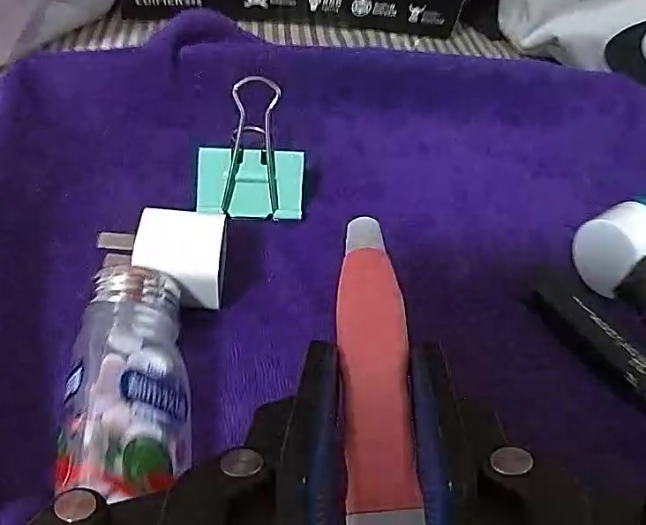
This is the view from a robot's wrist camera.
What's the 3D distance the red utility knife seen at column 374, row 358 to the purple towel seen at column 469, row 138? Around 6.9 inches, point to point.
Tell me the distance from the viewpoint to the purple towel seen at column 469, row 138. It's about 10.2 inches away.
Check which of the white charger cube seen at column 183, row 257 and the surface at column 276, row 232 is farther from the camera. That would be the surface at column 276, row 232.
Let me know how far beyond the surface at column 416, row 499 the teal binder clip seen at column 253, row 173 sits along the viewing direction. I'd say 4.0 inches.
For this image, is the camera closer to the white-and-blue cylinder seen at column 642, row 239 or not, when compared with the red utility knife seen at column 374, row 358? No.
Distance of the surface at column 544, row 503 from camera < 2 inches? No.
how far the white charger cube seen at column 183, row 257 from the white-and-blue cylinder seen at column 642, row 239 About 6.9 inches apart.
